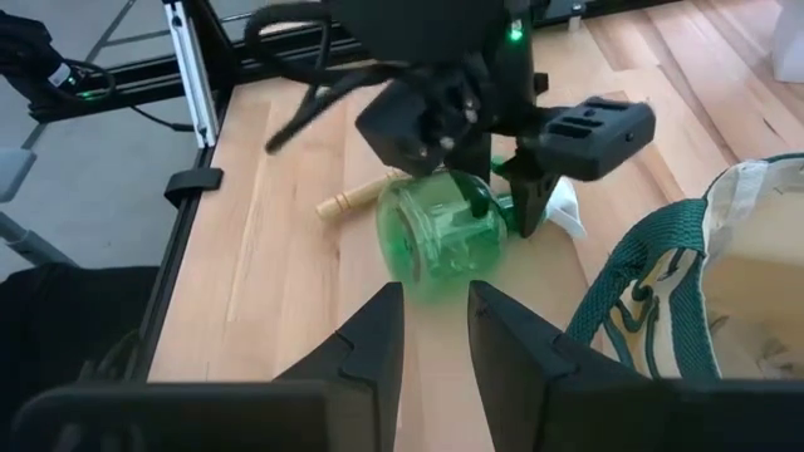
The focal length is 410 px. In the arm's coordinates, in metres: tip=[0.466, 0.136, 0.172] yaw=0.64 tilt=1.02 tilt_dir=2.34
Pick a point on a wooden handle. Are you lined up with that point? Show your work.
Wooden handle: at (361, 195)
Where the gripper would land if it went straight down: (474, 431)
Offset right in the picture: about -0.077 m
Offset up in the picture: about 0.186 m
Picture right, in the arm's axes = (cos(yaw), sin(yaw)) = (cos(0.64), sin(0.64)) = (0.802, 0.597)
Picture up, in the arm's axes = (-sin(yaw), cos(yaw)) = (-0.597, 0.802)
Move = offset right * picture right + offset up * picture up = -0.077 * (0.802, 0.597) + 0.186 * (-0.597, 0.802) = (-0.173, 0.103) m
New position = tip + move = (0.466, 0.136) + (-0.173, 0.103) = (0.293, 0.239) m
Length of the move = sqrt((-0.173)^2 + 0.103^2) = 0.201 m
Lined up (within 0.02 m)? 0.201 >= 0.02, so no
